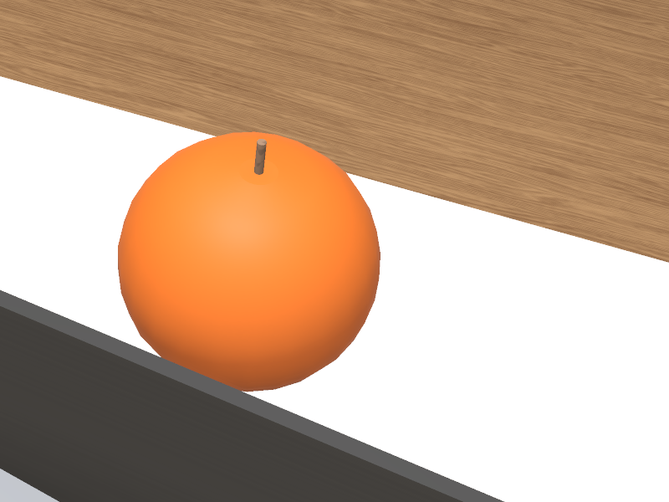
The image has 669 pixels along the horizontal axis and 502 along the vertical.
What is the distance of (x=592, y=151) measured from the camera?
5.065 feet

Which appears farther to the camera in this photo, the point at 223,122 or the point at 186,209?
the point at 223,122

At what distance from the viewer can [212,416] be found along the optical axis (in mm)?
311

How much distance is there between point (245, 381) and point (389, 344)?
0.061 meters

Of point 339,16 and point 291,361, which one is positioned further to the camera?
point 339,16

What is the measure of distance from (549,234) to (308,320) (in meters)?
0.127

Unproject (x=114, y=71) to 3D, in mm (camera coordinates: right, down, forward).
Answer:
(-239, -195, 1548)

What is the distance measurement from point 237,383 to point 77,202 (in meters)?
0.104

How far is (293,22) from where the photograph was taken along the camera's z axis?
5.412 feet

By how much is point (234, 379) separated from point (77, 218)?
0.098 m

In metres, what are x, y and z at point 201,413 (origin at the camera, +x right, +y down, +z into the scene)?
(-0.029, 0.036, 0.312)

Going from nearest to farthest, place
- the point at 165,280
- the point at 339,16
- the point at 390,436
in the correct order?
the point at 165,280 → the point at 390,436 → the point at 339,16

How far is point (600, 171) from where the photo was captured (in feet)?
4.994

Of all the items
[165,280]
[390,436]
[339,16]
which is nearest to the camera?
[165,280]

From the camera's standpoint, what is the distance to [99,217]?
448 mm

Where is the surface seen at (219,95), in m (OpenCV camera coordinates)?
(-0.124, -0.168, 1.539)

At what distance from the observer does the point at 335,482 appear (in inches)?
12.13

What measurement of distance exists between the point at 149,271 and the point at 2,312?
5.7cm

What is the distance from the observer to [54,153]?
0.467 meters

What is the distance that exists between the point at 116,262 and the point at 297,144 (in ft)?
0.262

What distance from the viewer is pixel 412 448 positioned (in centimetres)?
39.7

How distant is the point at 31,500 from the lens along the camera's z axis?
26.4cm

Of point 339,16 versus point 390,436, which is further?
point 339,16
